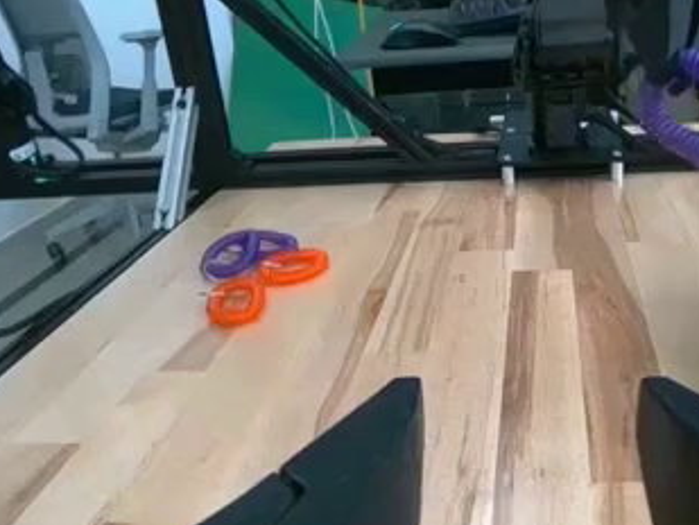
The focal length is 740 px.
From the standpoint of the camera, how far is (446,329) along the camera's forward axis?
1.542 ft

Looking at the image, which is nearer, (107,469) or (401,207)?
(107,469)

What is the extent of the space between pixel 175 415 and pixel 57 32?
8.847 feet

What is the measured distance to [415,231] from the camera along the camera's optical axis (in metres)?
0.630

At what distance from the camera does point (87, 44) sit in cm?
278.9

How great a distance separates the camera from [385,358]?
1.473 feet

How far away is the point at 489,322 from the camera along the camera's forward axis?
471 mm

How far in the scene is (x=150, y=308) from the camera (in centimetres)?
56.4

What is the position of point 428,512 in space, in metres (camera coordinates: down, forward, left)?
(0.112, 0.324, -0.036)

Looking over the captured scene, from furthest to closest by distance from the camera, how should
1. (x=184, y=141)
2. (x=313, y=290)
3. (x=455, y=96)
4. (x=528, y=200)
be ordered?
(x=455, y=96), (x=184, y=141), (x=528, y=200), (x=313, y=290)

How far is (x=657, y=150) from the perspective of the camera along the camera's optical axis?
0.695 metres

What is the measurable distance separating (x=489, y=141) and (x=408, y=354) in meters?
0.407

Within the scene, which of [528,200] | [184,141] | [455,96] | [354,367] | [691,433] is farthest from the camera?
[455,96]

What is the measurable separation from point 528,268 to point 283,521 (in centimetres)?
48.9

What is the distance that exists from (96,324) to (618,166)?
1.552ft

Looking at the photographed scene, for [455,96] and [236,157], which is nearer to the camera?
[236,157]

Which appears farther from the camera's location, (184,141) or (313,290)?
(184,141)

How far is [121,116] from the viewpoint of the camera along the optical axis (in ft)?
9.576

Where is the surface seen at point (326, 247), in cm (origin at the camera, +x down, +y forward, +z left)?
(-1.2, 62.4, 1.7)

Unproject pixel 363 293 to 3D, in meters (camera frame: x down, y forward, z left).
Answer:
(0.022, 0.537, -0.011)

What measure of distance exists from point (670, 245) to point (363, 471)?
0.525 metres

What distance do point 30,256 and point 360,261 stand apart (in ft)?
7.760

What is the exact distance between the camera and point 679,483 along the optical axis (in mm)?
83
